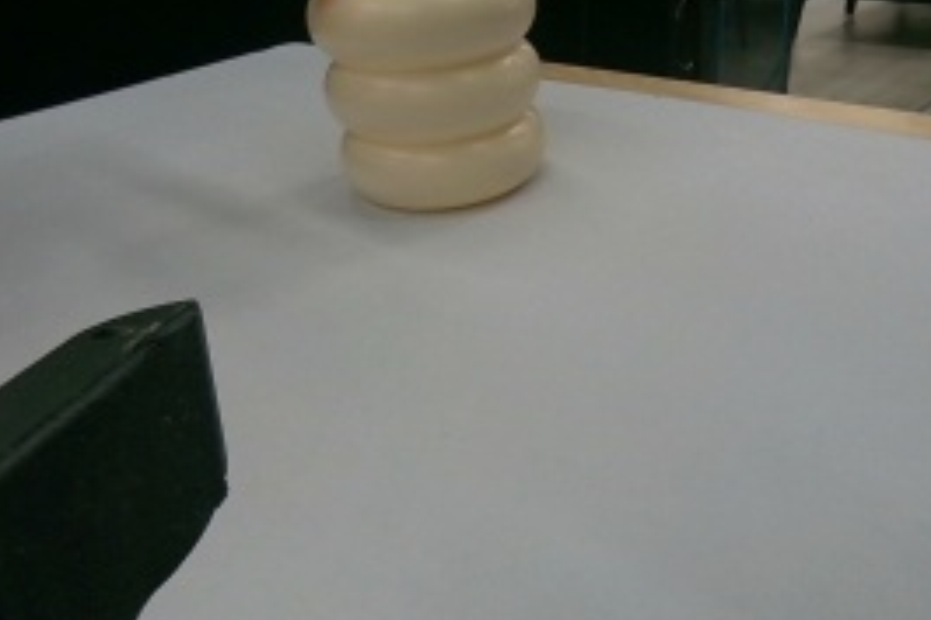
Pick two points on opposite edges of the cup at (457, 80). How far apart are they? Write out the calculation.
Actual span ≈ 9.5 cm
Edge pixels: (328, 91), (537, 74)
Apparent span = √((537 − 328)² + (91 − 74)²) = 210 px
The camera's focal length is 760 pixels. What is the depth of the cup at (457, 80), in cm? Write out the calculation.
Depth = focal length × actual span ÷ apparent span = 760 × 9.5 ÷ 210 = 34.4 cm
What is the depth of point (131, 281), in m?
0.327
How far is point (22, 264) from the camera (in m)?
0.352
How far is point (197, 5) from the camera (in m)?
0.882
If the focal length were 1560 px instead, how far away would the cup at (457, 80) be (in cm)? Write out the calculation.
Depth = focal length × actual span ÷ apparent span = 1560 × 9.5 ÷ 210 = 70.6 cm
